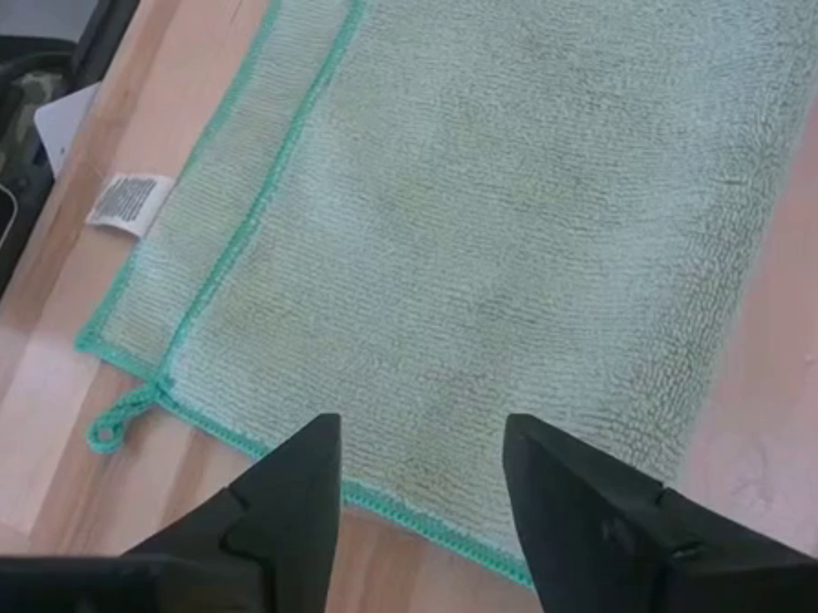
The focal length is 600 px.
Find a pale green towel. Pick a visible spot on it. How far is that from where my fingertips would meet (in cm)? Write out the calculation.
Where the fingertips would meet: pixel (424, 433), depth ≈ 10.9 cm
Pale green towel: pixel (484, 231), depth ≈ 19.0 cm
Forward = object depth - fingertip depth = 19.0 - 10.9 = 8.1 cm
Right of the fingertips ≈ 2.7 cm
Down from the fingertips ≈ -5.1 cm
Straight-line distance = sqrt(forward^2 + right^2 + down^2) = sqrt(8.1^2 + 2.7^2 + (-5.1)^2) = 9.9 cm
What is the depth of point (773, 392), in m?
0.157
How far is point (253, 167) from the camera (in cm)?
21.9
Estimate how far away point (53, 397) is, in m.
0.208
